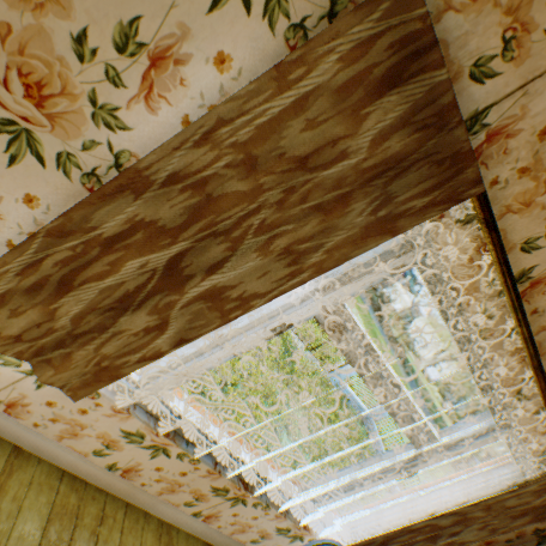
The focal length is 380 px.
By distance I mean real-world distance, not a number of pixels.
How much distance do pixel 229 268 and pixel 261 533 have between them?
2.58 metres

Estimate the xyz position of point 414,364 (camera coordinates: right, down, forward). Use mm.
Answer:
(22998, 14587, 64825)

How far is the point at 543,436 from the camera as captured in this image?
2.63m

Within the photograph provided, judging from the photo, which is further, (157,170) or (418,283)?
(418,283)

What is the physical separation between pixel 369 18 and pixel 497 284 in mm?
1308

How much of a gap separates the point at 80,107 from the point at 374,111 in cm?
89

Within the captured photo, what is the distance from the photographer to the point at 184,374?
1.99 m

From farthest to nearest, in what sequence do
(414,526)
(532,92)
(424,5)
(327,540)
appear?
(414,526)
(327,540)
(532,92)
(424,5)

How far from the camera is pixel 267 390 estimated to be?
15.7 meters

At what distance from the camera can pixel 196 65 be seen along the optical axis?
1.09 meters

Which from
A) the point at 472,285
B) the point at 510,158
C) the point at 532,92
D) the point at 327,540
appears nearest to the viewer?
the point at 532,92

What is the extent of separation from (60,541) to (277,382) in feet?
49.7

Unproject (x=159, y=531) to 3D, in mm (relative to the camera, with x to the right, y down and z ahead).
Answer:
(-761, 1704, 2678)

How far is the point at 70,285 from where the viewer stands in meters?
1.39

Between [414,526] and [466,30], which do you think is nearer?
[466,30]

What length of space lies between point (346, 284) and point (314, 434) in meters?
16.9

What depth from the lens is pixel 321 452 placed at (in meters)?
17.4

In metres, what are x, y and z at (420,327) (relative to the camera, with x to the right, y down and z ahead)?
(24.14, 8.60, 64.78)

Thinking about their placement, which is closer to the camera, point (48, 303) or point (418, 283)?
point (48, 303)

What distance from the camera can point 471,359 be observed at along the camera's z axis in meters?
2.22

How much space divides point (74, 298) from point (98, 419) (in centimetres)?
94

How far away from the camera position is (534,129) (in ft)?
4.38

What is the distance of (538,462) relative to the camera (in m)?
2.84
